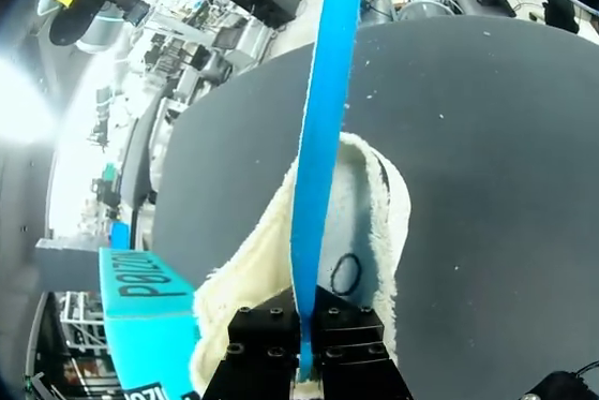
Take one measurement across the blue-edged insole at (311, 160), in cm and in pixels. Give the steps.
Real size ≈ 1.1 cm
Edges: (297, 159), (335, 164)
Apparent size = √((335 - 297)² + (164 - 159)²) = 38 px
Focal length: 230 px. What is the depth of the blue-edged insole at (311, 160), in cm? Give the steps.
Depth = focal length × real size / apparent size = 230 × 1.1 / 38 = 6.7 cm
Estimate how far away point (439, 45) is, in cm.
13.2
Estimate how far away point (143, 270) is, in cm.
32.5
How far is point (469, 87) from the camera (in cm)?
11.8
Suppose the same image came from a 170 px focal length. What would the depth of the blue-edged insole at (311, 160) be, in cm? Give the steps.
Depth = focal length × real size / apparent size = 170 × 1.1 / 38 = 4.9 cm
